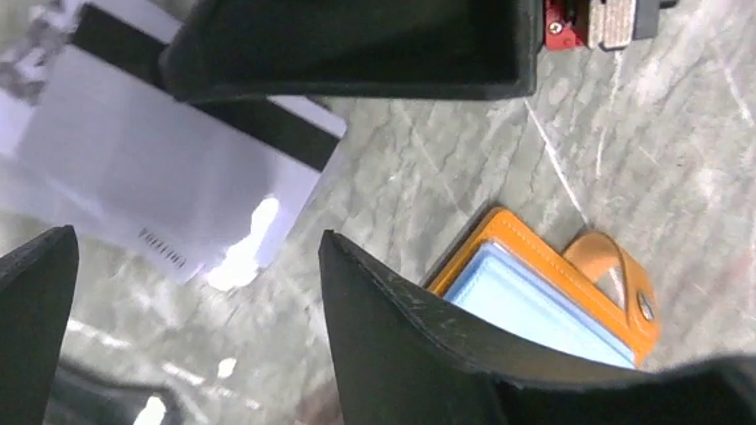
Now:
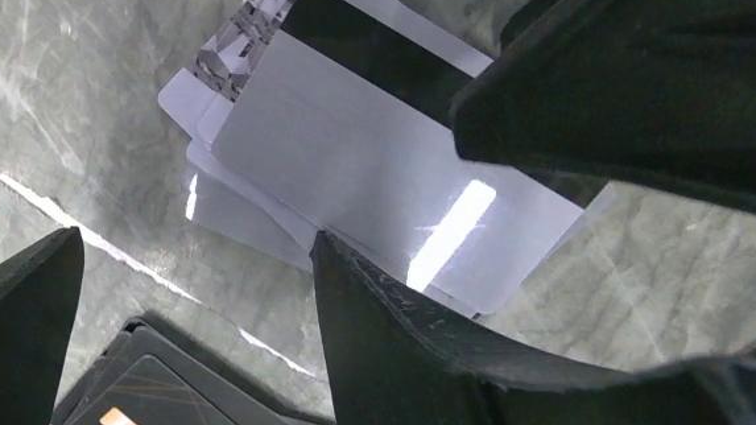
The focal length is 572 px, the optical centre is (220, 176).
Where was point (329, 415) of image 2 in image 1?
[148, 380]
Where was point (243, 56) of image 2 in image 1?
[39, 65]
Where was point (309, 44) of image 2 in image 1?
[96, 54]
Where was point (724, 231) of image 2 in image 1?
[412, 178]
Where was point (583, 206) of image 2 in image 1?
[320, 170]
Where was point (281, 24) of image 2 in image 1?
[70, 37]
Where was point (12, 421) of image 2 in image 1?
on the gripper
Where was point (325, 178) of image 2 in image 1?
[120, 165]
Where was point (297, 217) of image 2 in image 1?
[99, 202]
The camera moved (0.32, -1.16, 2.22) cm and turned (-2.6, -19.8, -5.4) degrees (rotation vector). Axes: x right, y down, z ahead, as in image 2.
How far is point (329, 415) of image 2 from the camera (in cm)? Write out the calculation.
Match in image 1: (148, 380)
Lens distortion: small
Corrected for the turn = (148, 380) rotated by (2.6, 19.8, 5.4) degrees = (330, 355)
Disparity in y = 355 − 415 = -60 px
Pixels from centre = 355 − 176 = 179 px
Depth = (focal length × move down − pixels from centre × move ahead) ÷ disparity = (572 × (-1.16) − 179 × 2.22) ÷ (-60) = (-663.52 − 397.38) ÷ (-60) = -1060.9 ÷ (-60) = 17.7 cm
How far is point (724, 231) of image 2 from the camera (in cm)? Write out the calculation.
Match in image 1: (412, 178)
Lens distortion: too large to triangulate
Depth ≈ 14.0 cm
